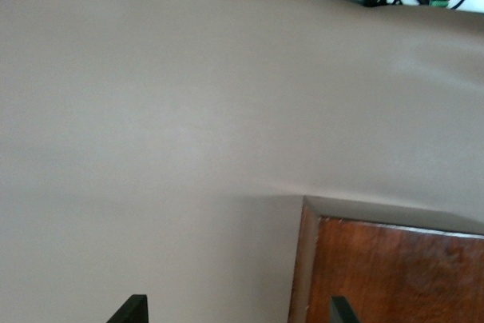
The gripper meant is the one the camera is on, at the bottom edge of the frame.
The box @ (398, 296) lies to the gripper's right.
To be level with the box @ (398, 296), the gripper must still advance 196 millimetres.
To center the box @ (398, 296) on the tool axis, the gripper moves 177 millimetres to the right and 75 millimetres down.
